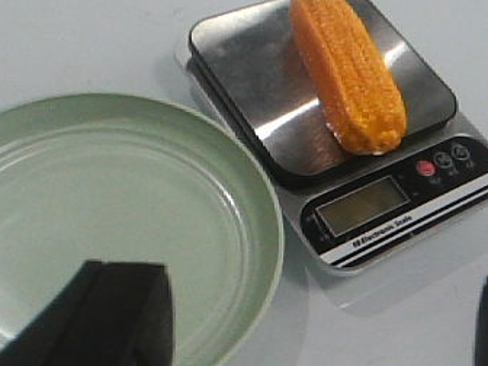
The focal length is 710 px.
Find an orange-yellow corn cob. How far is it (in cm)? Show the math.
Pixel: (358, 93)
Endpoints: (314, 81), (380, 55)
Span in pixels = sqrt((380 - 314)^2 + (81 - 55)^2) = 71 px
True span ≈ 4.1 cm
Depth = focal length * true span / span in pixels = 710 * 4.1 / 71 = 41.0 cm
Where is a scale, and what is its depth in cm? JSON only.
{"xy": [355, 209], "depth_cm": 40.6}
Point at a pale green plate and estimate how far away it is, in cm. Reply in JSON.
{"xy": [58, 182], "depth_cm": 40.1}
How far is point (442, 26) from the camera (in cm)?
56.1
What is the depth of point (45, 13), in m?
0.494
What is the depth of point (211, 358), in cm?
34.5
